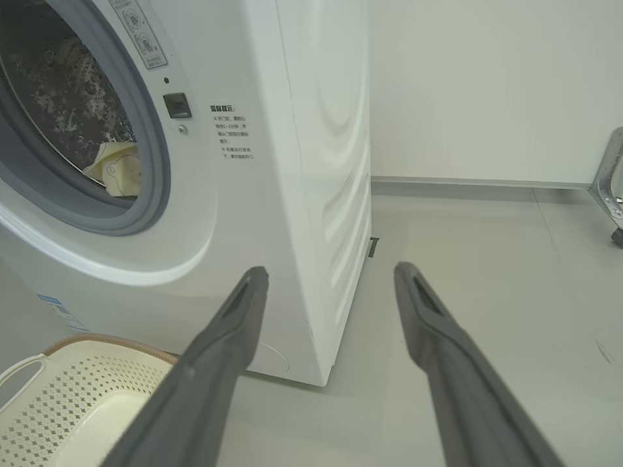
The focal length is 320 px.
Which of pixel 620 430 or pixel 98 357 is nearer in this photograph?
pixel 620 430

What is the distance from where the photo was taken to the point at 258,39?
0.751ft

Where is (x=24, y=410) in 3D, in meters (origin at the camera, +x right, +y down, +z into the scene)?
(-0.426, 0.263, 0.485)

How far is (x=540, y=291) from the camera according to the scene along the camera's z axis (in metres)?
0.625

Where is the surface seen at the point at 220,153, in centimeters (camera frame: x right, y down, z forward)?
(-7.9, -7.0, 28.8)

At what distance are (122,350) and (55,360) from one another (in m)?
0.114

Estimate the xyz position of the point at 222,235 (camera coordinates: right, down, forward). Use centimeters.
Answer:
(-9.5, 0.3, 35.4)

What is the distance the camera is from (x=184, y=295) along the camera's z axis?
1.496ft

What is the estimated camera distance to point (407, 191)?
98.5cm

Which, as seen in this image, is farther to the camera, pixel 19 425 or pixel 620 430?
pixel 19 425

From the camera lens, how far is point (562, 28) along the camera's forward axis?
61.6 centimetres

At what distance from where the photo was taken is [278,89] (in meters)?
0.264

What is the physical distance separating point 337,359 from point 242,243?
1.094 ft

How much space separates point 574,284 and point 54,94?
1.004 metres

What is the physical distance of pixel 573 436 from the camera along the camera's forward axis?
42.0 cm

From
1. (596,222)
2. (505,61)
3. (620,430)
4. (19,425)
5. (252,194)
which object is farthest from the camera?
(596,222)

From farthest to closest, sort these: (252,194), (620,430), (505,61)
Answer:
(505,61), (620,430), (252,194)

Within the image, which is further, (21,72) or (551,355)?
(551,355)

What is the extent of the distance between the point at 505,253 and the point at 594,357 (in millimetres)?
276

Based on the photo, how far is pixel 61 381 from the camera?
0.530 m

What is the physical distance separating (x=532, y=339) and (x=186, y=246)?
0.596 meters

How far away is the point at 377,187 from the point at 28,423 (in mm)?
934

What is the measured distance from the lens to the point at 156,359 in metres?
0.476
